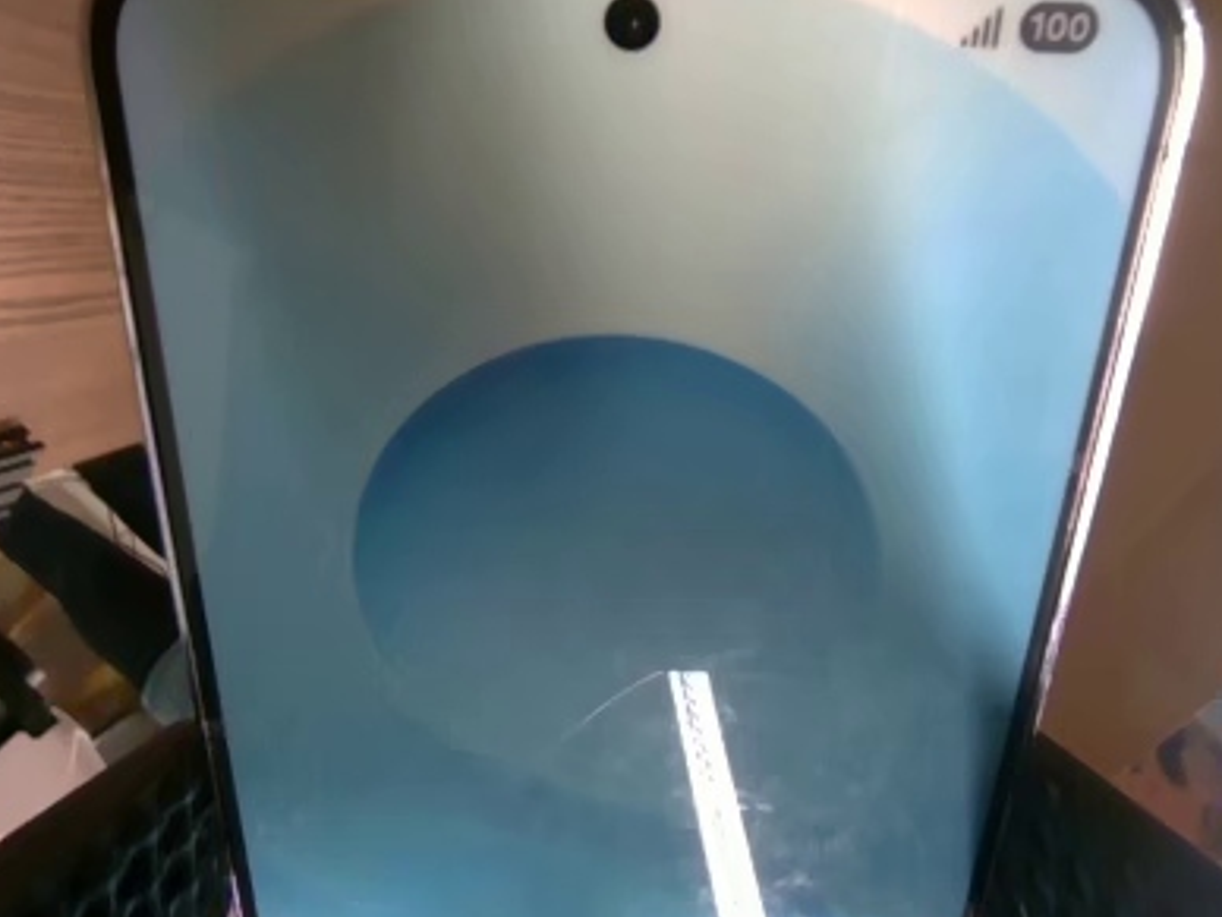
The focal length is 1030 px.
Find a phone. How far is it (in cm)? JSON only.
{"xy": [644, 222], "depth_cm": 7.1}
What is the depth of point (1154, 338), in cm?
77.9
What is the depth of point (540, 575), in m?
0.082
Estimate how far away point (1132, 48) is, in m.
0.066
